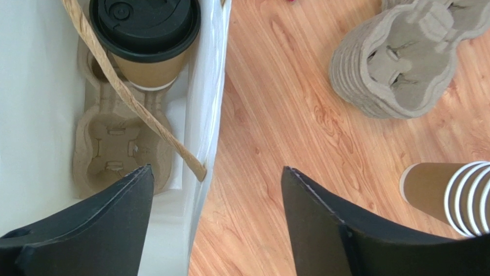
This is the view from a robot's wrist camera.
Say how far the tool tip is from the takeout coffee at column 145, row 7. A rough figure will do. 155 mm
